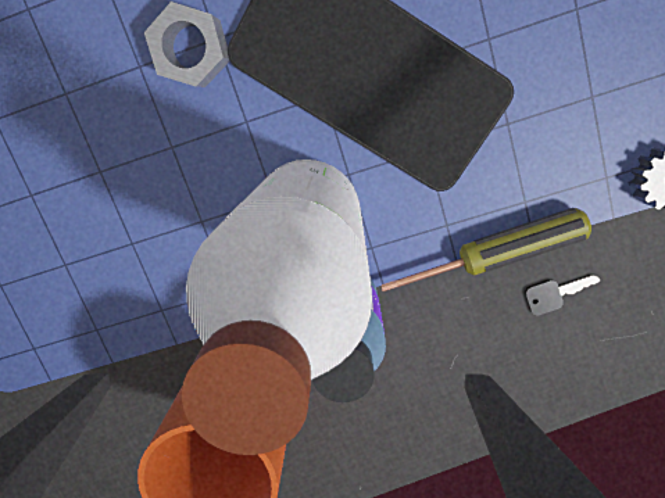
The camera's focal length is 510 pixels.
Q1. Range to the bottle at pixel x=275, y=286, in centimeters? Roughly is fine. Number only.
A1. 14

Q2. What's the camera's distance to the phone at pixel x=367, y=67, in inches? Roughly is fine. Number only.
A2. 11

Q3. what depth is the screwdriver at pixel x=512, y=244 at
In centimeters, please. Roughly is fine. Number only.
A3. 30

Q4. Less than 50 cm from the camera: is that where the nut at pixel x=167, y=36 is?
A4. Yes

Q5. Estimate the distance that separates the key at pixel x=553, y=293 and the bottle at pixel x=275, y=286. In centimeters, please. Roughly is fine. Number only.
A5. 24

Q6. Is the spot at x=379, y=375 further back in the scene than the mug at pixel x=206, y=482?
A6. Yes

